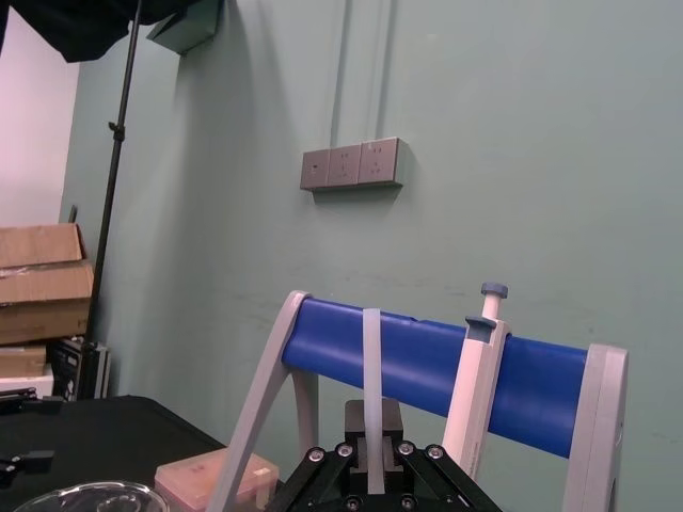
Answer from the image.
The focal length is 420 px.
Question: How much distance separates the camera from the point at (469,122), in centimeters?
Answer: 74.7

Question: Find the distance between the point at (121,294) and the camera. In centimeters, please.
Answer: 166.0

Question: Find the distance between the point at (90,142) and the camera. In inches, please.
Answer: 84.8

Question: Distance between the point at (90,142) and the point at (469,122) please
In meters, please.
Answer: 2.121

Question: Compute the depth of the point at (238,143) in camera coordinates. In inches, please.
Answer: 48.0

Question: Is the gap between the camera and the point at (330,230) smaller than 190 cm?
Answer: yes

